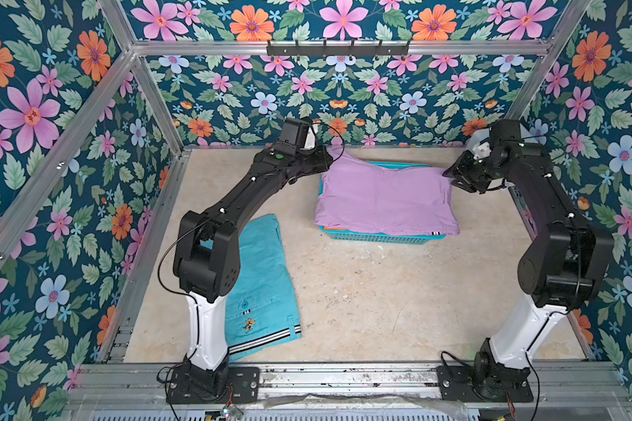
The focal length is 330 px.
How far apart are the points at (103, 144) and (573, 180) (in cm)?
125.9
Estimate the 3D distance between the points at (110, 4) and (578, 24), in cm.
121.2
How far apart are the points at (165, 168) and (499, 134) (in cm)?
107.5
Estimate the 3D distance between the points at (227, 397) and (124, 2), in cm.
99.7
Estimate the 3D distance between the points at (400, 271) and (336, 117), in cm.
55.7
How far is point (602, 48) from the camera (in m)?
0.808
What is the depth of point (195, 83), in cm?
105.8
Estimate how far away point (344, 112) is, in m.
1.158
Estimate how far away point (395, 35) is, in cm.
94.9
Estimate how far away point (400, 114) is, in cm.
116.5
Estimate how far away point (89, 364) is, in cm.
81.4
